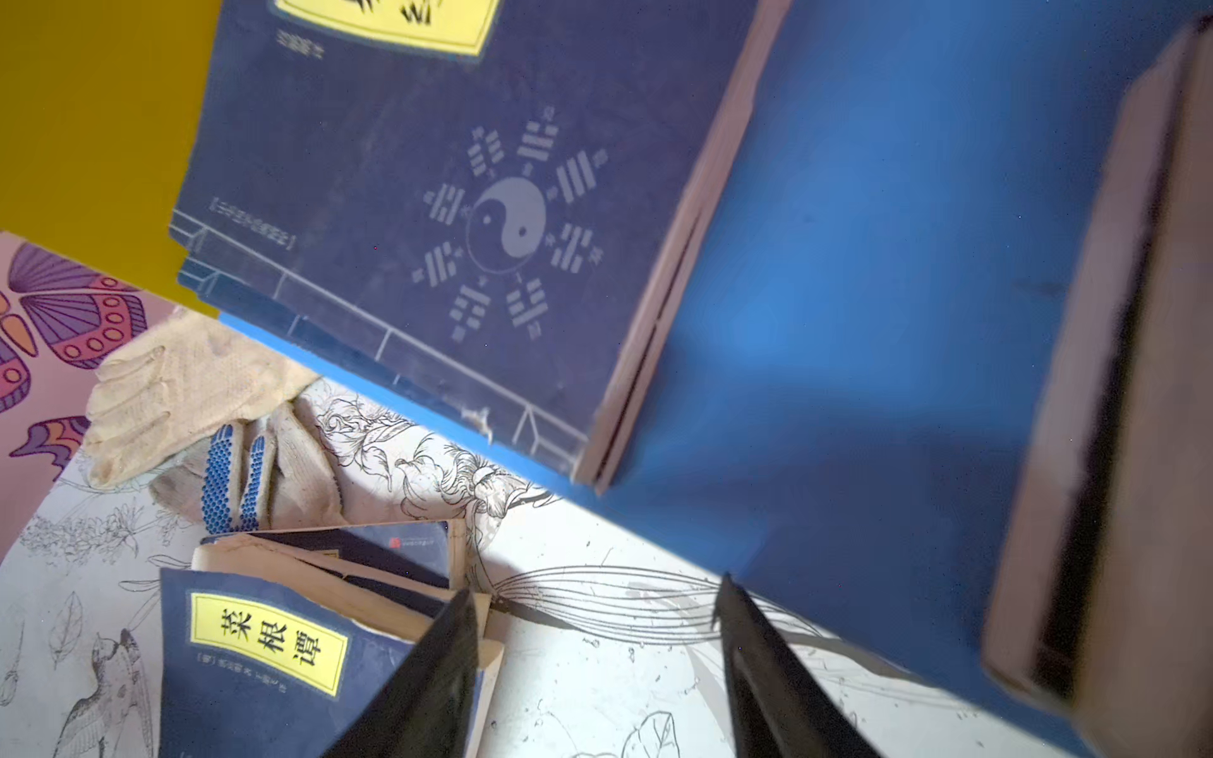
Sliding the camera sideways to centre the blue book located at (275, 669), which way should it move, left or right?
Left
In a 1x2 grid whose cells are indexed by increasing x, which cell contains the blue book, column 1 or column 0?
Column 0
